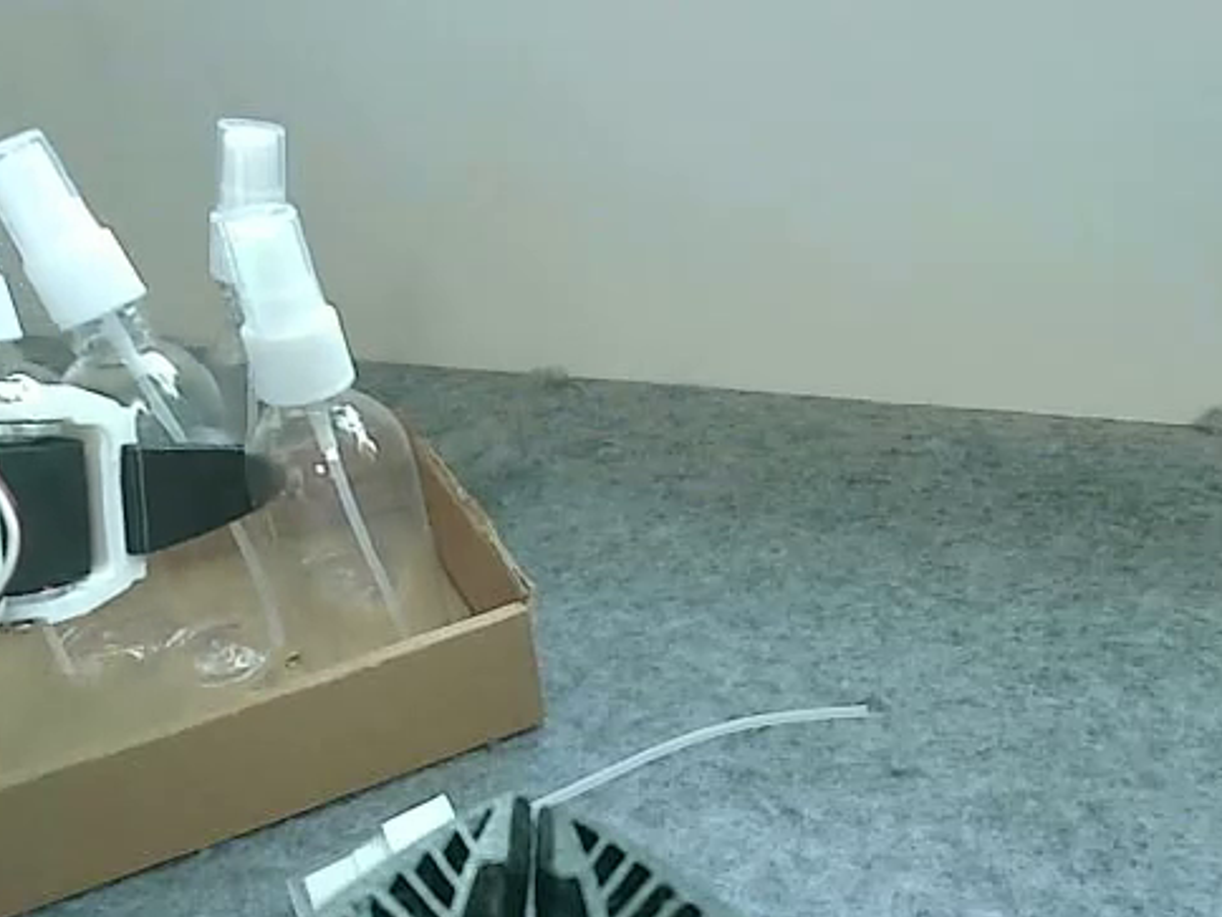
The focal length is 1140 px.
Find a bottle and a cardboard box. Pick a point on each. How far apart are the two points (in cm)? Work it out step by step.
Bottle: at (344, 529), depth ≈ 28.3 cm
Cardboard box: at (23, 819), depth ≈ 26.5 cm
Difference in the image plane ≈ 9.8 cm
Depth difference = 28.3 - 26.5 = 1.8 cm
Straight-line distance = √(difference in the image plane² + depth difference²) = √(9.8² + 1.8²) = 10.0 cm
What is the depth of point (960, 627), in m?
0.34
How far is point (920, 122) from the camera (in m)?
0.40
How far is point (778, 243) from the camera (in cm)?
44.5
